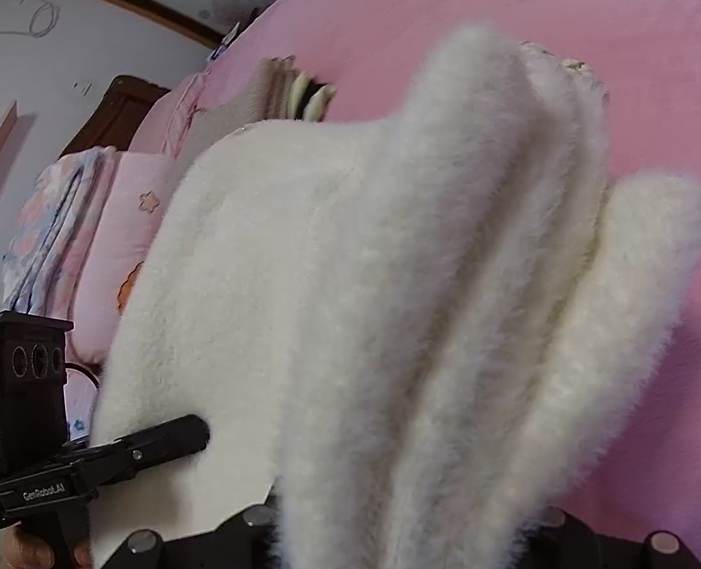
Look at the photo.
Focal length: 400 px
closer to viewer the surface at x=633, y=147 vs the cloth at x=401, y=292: The cloth at x=401, y=292.
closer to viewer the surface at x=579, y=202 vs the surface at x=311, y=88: The surface at x=579, y=202.
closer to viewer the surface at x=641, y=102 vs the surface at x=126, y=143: The surface at x=641, y=102.
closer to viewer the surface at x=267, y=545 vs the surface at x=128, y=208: The surface at x=267, y=545.
